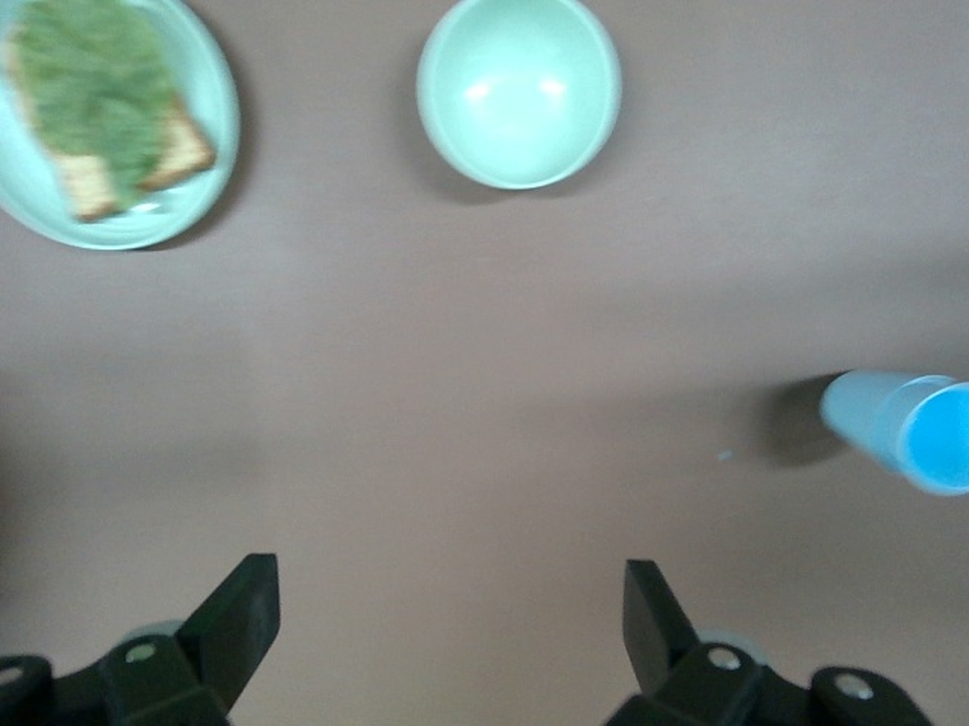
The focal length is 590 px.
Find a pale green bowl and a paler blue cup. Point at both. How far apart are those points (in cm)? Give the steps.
Pale green bowl: at (520, 76), depth ≈ 44.6 cm
Paler blue cup: at (906, 419), depth ≈ 40.9 cm
Difference across the image ≈ 37.4 cm
Depth difference = 44.6 - 40.9 = 3.7 cm
Distance = √(difference across the image² + depth difference²) = √(37.4² + 3.7²) = 37.6 cm
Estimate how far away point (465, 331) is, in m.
0.494
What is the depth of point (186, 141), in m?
0.437
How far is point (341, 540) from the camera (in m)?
0.525
